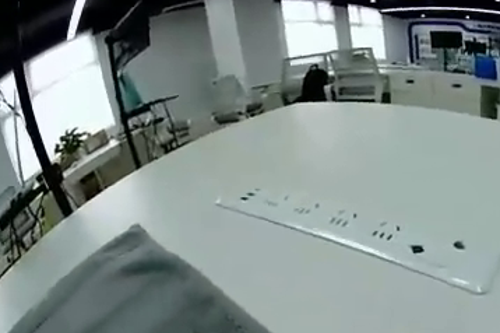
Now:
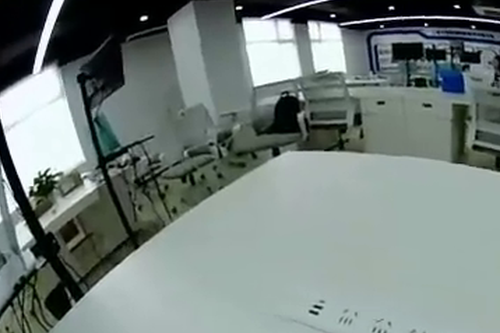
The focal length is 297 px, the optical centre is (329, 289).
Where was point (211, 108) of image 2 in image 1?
[243, 79]
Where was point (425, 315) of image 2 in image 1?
[362, 201]
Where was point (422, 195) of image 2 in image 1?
[409, 126]
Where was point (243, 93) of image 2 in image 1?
[277, 68]
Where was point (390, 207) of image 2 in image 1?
[369, 132]
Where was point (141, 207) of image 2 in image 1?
hidden
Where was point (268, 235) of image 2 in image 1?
[240, 153]
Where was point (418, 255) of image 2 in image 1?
[380, 161]
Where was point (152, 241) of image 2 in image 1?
[143, 169]
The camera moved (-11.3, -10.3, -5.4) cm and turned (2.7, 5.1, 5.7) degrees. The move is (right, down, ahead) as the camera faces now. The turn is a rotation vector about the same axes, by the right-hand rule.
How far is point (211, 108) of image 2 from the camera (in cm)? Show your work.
Same point in image 1: (243, 79)
Lens distortion: too large to triangulate
Estimated depth: about 316.8 cm
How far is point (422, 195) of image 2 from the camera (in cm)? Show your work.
Same point in image 1: (409, 126)
Lens distortion: too large to triangulate
Estimated depth: about 56.7 cm
